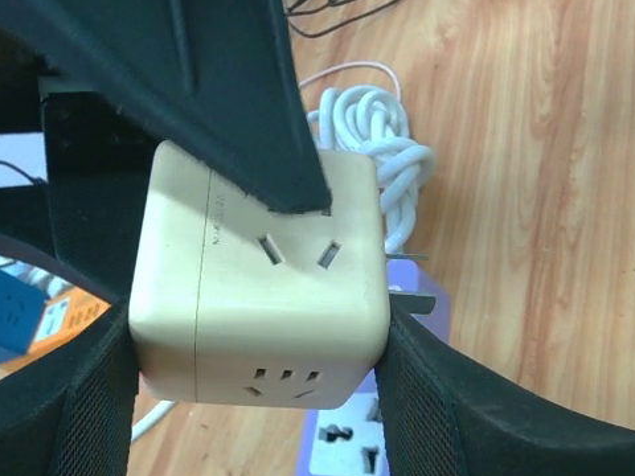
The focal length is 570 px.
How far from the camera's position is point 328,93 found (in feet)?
1.147

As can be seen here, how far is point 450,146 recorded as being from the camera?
0.334 meters

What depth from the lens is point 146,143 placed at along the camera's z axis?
0.200 meters

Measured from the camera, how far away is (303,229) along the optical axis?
0.129 metres

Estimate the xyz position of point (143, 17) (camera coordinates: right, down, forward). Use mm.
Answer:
(-35, -43, 110)

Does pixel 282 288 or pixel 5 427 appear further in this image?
pixel 282 288

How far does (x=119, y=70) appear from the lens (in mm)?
105

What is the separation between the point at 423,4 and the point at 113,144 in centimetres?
31.3

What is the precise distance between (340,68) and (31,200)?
309 millimetres

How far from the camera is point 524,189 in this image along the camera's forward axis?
0.286 metres

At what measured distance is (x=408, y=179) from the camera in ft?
0.950

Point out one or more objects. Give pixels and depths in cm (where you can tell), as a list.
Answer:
- white coiled cable (367, 130)
- cream cube socket (228, 269): 12.2 cm
- wooden worktop (558, 177): 27.8 cm

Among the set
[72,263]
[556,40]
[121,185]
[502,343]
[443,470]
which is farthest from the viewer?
[556,40]

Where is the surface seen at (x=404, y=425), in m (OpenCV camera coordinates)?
(0.016, 0.035, 0.109)

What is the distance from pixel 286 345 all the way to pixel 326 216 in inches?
1.22

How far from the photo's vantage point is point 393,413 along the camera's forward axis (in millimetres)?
118

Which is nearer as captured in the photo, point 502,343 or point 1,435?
point 1,435

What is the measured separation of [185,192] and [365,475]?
142mm
